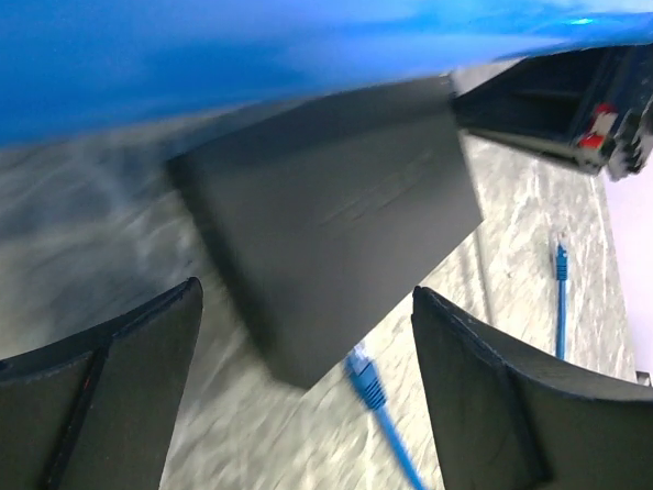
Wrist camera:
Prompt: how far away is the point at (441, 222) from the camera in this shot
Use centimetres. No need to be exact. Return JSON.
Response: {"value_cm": 23}

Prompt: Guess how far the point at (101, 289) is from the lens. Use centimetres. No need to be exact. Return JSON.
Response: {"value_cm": 14}

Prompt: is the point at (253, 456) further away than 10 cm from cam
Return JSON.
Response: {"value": true}

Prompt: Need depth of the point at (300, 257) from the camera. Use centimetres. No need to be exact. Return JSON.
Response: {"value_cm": 17}

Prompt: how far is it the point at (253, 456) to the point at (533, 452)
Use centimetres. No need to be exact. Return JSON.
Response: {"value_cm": 14}

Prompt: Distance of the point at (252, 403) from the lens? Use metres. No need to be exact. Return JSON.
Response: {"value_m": 0.18}

